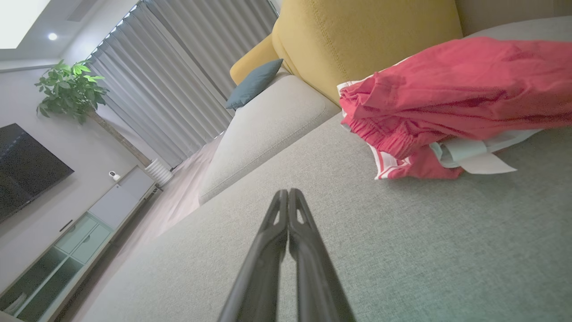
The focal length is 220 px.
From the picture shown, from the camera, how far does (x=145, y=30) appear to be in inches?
122.22

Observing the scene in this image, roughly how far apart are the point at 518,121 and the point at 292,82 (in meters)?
1.170

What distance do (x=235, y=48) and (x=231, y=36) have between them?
0.581ft

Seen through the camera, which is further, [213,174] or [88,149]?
[88,149]

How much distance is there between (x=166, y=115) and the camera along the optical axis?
3.709 metres

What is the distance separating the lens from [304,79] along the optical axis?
119.7 cm

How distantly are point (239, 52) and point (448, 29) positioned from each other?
11.421ft

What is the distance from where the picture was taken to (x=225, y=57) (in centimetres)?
338.2

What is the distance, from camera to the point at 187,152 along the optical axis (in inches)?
159.64

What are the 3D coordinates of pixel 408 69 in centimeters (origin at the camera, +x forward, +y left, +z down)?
(23.2, -13.0, -11.6)

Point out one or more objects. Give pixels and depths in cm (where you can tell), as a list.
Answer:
- low cabinet [80, 232]: 196.4 cm
- teal pillow [254, 82]: 165.8 cm
- potted plant [69, 87]: 255.5 cm
- dark screen [22, 170]

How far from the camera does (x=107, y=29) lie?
9.889 feet

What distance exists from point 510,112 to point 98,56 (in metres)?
4.635

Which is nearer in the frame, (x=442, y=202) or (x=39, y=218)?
(x=442, y=202)

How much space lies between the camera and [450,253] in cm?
14.9

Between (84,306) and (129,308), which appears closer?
(129,308)

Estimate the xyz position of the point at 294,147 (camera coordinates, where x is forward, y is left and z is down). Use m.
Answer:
(0.431, -0.015, -0.060)

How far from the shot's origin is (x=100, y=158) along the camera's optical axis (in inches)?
111.54
